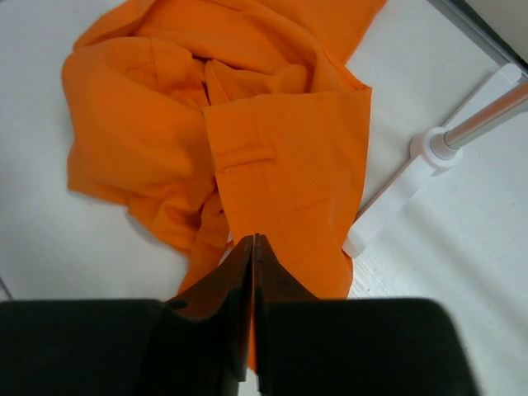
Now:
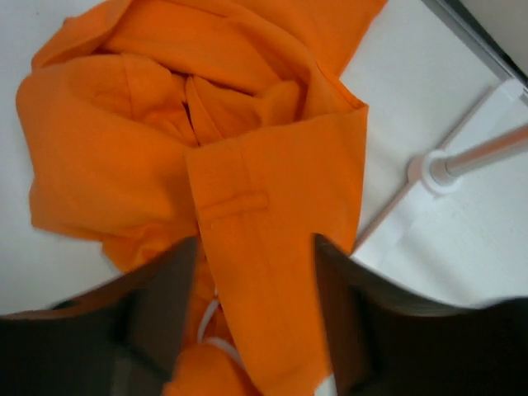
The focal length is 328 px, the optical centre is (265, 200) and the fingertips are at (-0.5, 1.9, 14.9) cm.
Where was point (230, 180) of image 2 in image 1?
[242, 133]
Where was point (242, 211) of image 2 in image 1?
[252, 161]
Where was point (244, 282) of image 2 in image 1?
[254, 221]
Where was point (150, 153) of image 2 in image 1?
[173, 120]
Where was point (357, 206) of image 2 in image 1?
[361, 176]
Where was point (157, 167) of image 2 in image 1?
[180, 132]
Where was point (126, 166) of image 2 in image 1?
[152, 129]
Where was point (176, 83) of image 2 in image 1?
[196, 65]
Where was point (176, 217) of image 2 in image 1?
[194, 173]
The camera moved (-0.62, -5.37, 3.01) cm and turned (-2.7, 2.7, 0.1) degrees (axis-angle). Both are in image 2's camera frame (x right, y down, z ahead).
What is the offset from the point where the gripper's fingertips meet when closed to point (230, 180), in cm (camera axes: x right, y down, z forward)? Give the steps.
In image 1: (242, 133)
Lens distortion: small
Corrected for the turn = (242, 133) rotated by (2.7, -2.7, -0.1) degrees = (226, 116)
Disparity in y = 116 - 180 = -64 px
Pixels from centre = 116 - 200 = -84 px
Depth = (focal length * move down - pixels from centre * move ahead) / disparity = (328 * (-5.37) - (-84) * 3.01) / (-64) = (-1761.36 - (-252.84)) / (-64) = -1508.52 / (-64) = 23.6 cm
Right of the camera = (x - centre x) * depth / focal length = (230 - 265) * 23.6 / 328 = -2.5 cm
Down from the camera = (y - centre y) * depth / focal length = (180 - 200) * 23.6 / 328 = -1.4 cm
From the fingertips = (right, down, depth) - fingertips = (-2.5, -1.4, 23.6) - (-0.5, 1.9, 14.9) = (-2.0, -3.3, 8.7) cm
Would the fingertips close on that exact spot? no
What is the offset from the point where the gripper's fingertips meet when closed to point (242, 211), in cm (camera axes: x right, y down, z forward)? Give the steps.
In image 1: (252, 161)
Lens distortion: small
Corrected for the turn = (252, 161) rotated by (2.7, -2.7, -0.1) degrees = (236, 145)
Disparity in y = 145 - 211 = -66 px
Pixels from centre = 145 - 200 = -55 px
Depth = (focal length * move down - pixels from centre * move ahead) / disparity = (328 * (-5.37) - (-55) * 3.01) / (-66) = (-1761.36 - (-165.55)) / (-66) = -1595.81 / (-66) = 24.2 cm
Right of the camera = (x - centre x) * depth / focal length = (242 - 265) * 24.2 / 328 = -1.7 cm
Down from the camera = (y - centre y) * depth / focal length = (211 - 200) * 24.2 / 328 = 0.8 cm
From the fingertips = (right, down, depth) - fingertips = (-1.7, 0.8, 24.2) - (-0.5, 1.9, 14.9) = (-1.2, -1.1, 9.3) cm
Would the fingertips close on that exact spot? no
